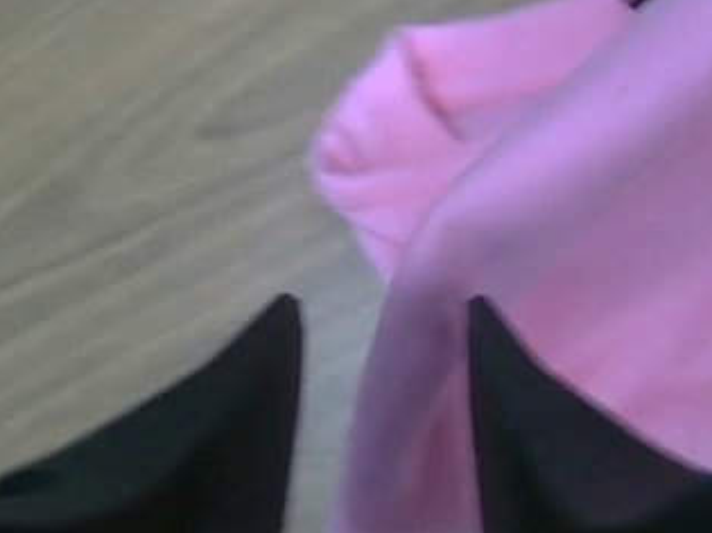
At what distance from the camera does the spot at pixel (378, 116) appear (centimetres)? 22.6 centimetres
Find the depth of the spot at pixel (588, 346). (in centimetres) 19.7 centimetres
Compared with the spot at pixel (84, 418), is the spot at pixel (496, 407) closer to the camera? Yes or no? yes
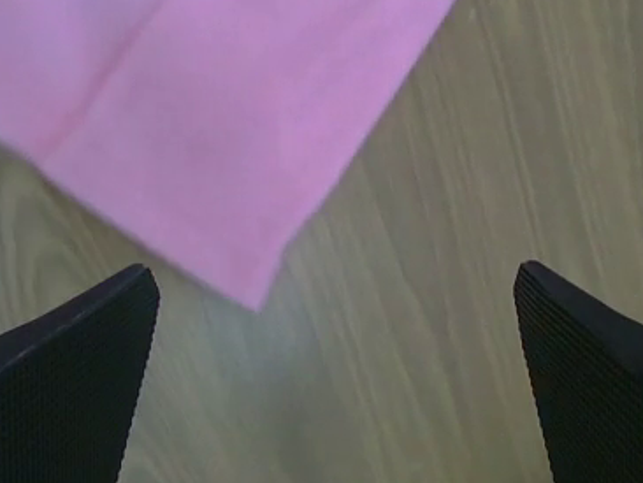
At what distance from the camera does the spot at pixel (4, 48) appear (centimetres)? 23.4 centimetres
Find the depth of the spot at pixel (338, 362). (in centimetres) 29.5 centimetres
Compared with the spot at pixel (413, 408), is the spot at pixel (44, 287) closer to the camera? Yes or no? yes
